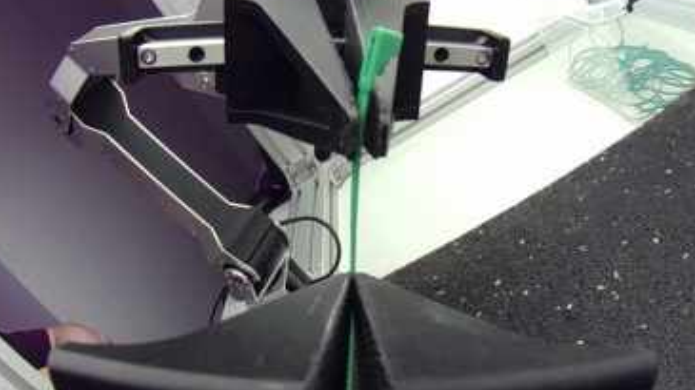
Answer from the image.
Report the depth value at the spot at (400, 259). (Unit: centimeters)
Close to 54.6 cm.
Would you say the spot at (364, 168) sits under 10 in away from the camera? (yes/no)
no
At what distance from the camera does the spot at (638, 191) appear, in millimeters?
It's 366 mm away.
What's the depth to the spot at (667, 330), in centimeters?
The depth is 25.2 cm.
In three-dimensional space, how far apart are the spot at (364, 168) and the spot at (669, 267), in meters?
roughly 0.597 m
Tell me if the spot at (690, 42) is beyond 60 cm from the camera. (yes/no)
no
